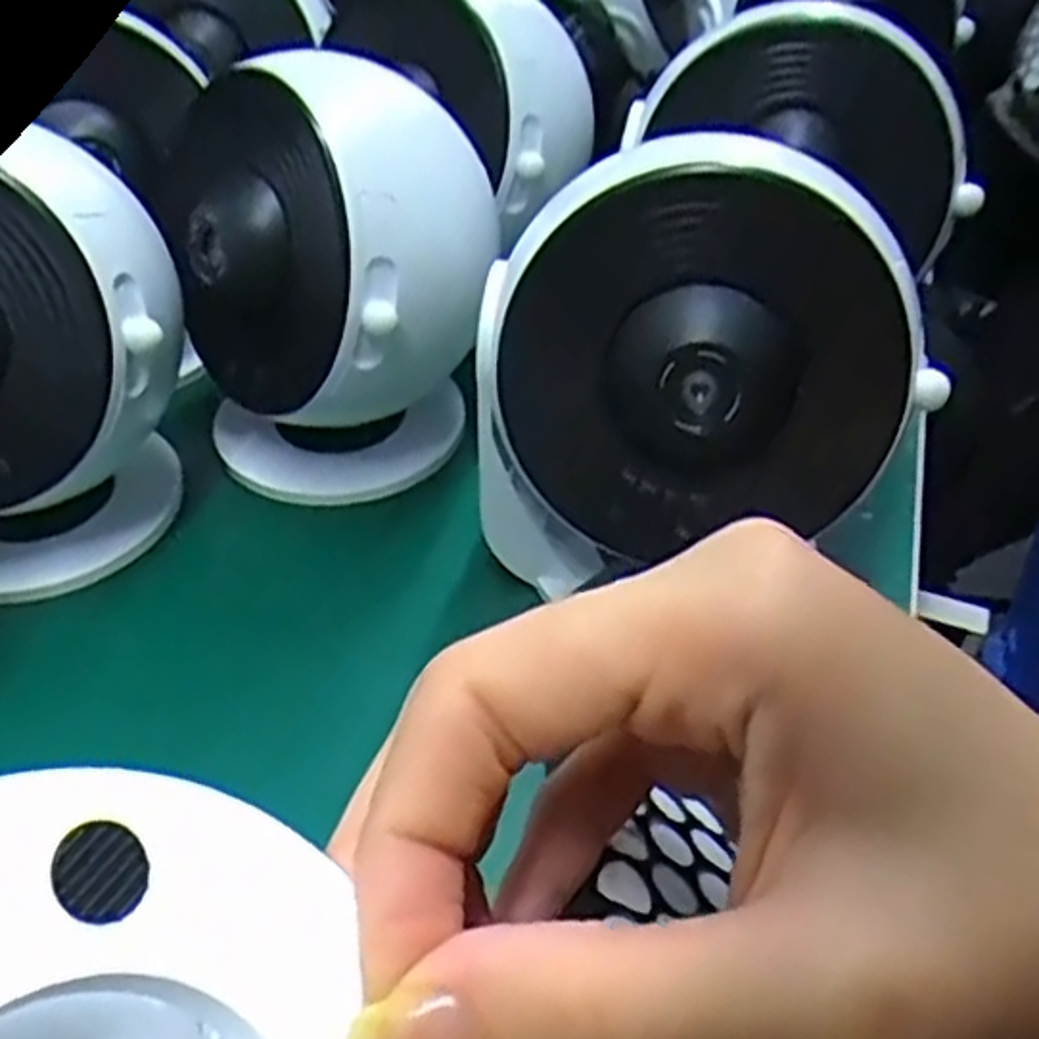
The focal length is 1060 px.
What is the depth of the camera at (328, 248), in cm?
32.1
